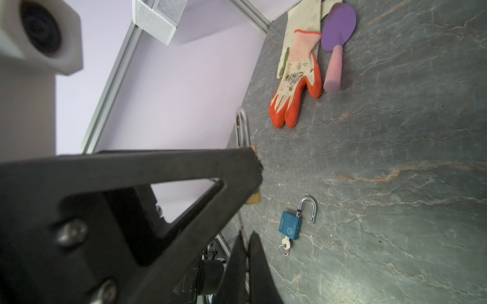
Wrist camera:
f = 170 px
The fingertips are 7.9 inches off the table.
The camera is 10.4 inches above the table.
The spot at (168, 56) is 11.0 inches above the table.
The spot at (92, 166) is 10.8 inches above the table.
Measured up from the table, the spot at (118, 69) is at 15.0 inches.
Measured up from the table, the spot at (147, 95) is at 11.6 inches.
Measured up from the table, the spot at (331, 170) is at 0.0 inches.
